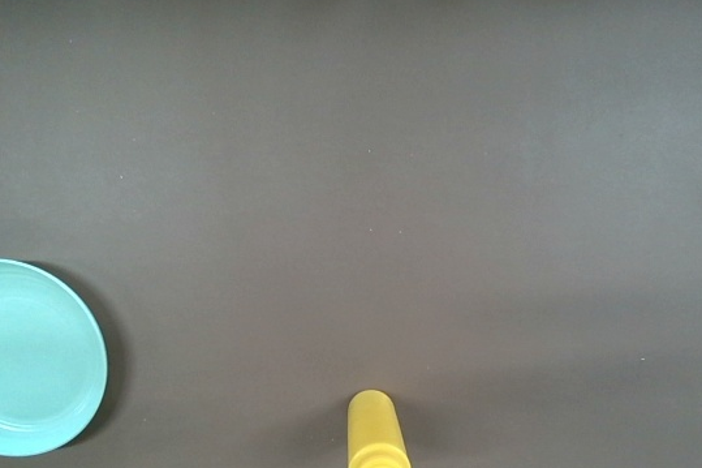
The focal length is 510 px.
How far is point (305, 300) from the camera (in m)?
0.50
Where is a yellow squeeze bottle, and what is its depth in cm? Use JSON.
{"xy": [379, 464], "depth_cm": 37.5}
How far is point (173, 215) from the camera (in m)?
0.48
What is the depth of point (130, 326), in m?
0.50
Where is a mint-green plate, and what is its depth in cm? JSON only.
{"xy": [14, 342], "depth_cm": 50.1}
